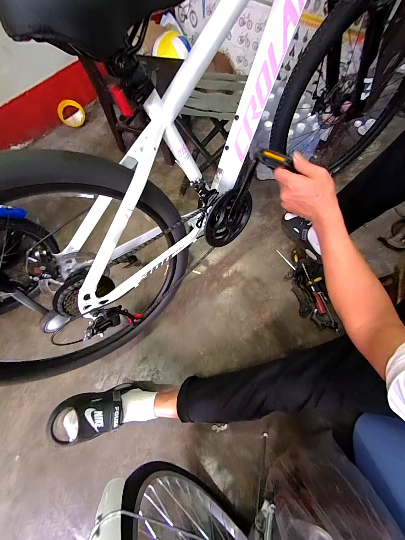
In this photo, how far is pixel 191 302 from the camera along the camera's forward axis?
2.677 ft

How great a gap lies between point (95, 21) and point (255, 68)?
34.8 cm

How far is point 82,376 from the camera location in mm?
748

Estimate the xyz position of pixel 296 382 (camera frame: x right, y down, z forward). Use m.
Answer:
(0.224, 0.270, 0.486)

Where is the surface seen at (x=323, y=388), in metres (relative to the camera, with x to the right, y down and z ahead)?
(0.270, 0.265, 0.454)

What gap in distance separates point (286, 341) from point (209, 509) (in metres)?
0.515

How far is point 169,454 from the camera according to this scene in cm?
64.4

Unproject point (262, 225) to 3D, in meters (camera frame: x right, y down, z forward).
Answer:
(0.268, -0.201, 0.913)

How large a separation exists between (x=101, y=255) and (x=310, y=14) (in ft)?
3.763

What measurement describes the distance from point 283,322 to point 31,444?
0.956 metres

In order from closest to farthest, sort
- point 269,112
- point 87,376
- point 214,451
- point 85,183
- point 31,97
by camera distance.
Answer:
1. point 85,183
2. point 214,451
3. point 87,376
4. point 269,112
5. point 31,97

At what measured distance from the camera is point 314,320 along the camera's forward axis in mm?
740

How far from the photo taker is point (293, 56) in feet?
2.885

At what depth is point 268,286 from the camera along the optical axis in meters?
0.817

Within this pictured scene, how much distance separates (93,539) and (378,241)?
1.161m

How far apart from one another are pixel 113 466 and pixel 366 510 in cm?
67.3

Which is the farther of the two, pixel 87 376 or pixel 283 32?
pixel 87 376

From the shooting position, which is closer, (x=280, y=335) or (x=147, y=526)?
(x=147, y=526)

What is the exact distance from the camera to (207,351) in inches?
29.24

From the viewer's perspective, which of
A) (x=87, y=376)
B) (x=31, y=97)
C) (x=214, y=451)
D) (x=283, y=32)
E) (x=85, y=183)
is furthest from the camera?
(x=31, y=97)

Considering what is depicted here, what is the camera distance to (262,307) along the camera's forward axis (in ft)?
2.590

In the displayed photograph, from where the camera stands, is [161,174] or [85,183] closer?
[85,183]

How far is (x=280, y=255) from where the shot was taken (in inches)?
33.75
